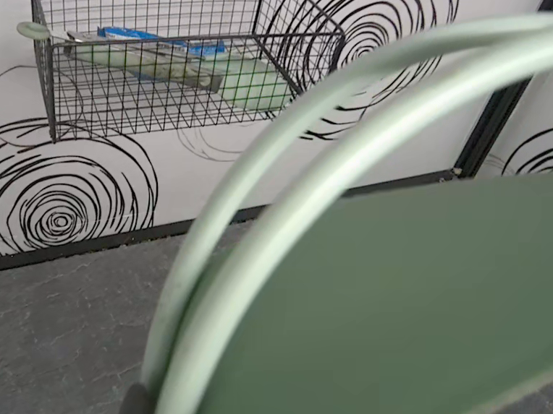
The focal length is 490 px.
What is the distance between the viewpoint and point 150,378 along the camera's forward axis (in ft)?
0.298

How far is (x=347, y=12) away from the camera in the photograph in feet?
2.219

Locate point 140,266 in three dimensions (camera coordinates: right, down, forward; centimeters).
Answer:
(-19.6, 7.9, 68.3)

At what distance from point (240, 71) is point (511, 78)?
0.367m

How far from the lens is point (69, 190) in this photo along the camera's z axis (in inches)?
25.69

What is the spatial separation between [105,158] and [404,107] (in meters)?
0.631

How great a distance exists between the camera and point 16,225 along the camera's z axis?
644mm

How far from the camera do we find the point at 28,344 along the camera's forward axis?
56.7 centimetres

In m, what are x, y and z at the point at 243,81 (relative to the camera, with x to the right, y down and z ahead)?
(-0.031, -0.105, 0.426)

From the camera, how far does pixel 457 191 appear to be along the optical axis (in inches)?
3.84

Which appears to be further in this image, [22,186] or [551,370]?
[22,186]

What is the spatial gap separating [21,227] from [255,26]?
0.422 meters

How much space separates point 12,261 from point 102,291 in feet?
0.504

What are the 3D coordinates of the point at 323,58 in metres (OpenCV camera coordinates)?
(0.063, -0.199, 0.700)

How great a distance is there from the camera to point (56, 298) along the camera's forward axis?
0.616 m

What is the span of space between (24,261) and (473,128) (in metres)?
0.817

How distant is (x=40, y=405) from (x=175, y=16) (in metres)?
0.436

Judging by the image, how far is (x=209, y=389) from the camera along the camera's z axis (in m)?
0.079

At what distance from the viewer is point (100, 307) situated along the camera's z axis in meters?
0.626
